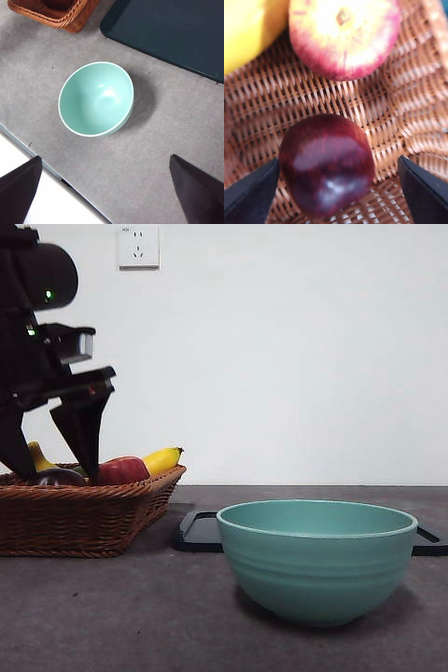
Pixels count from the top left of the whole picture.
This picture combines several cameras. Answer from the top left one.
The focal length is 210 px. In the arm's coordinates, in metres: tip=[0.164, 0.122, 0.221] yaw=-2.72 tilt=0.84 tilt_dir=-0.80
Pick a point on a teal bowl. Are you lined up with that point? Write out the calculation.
Teal bowl: pixel (96, 98)
Going straight down, the gripper lands at: (156, 185)
Gap right in the image ≈ -0.089 m
Gap up in the image ≈ 0.143 m
Image right, in the arm's axes = (cos(yaw), sin(yaw)) = (cos(-2.72), sin(-2.72)) = (-0.912, -0.409)
Image up, in the arm's axes = (-sin(yaw), cos(yaw)) = (0.409, -0.912)
Move = gap right × image right + gap up × image up = -0.089 × (-0.912, -0.409) + 0.143 × (0.409, -0.912) = (0.140, -0.094) m
Target = tip + move = (0.164, 0.122) + (0.140, -0.094) = (0.304, 0.028) m
Distance to move = √(0.140² + (-0.094)²) = 0.169 m
Lined up (within 0.02 m)? 0.169 ≥ 0.02, so no
